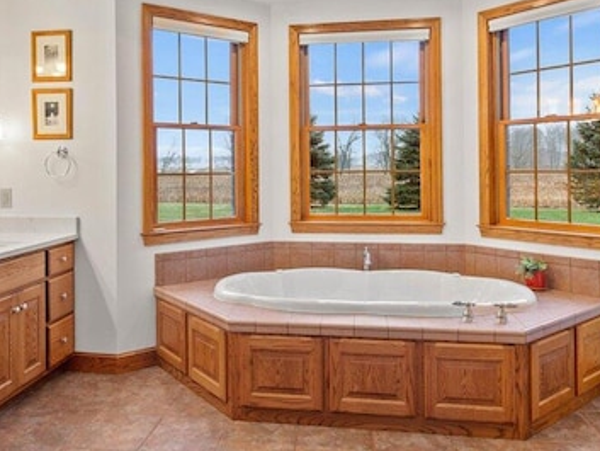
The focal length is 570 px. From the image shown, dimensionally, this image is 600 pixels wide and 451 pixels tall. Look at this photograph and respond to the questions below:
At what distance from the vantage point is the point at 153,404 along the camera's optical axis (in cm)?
303

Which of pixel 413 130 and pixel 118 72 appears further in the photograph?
pixel 413 130

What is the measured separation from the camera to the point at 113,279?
3423 millimetres

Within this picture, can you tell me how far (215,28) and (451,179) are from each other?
75.1 inches

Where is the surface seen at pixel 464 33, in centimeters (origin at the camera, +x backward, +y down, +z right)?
(-380, -130, 110)

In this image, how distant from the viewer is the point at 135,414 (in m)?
2.91

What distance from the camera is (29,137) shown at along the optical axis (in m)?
3.42

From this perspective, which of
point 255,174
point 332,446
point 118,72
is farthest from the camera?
point 255,174

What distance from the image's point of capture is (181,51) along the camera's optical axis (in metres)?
3.69

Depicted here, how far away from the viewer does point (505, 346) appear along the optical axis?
268 centimetres

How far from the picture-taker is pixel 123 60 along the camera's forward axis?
11.0ft

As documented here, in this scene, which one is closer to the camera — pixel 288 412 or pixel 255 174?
pixel 288 412

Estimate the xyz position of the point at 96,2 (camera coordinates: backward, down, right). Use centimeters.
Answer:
(-333, -137, -126)

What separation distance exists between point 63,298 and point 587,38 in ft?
11.3

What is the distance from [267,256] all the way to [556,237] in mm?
1833

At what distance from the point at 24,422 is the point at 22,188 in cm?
143

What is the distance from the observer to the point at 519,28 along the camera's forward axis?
365cm

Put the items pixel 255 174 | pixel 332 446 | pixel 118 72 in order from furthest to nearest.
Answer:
pixel 255 174, pixel 118 72, pixel 332 446

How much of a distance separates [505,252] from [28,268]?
2846mm

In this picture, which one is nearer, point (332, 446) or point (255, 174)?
point (332, 446)

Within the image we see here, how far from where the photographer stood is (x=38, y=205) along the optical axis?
3.46 m

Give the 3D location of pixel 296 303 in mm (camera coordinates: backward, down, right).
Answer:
(-2896, 389, -23)

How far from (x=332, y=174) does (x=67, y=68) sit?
191 centimetres
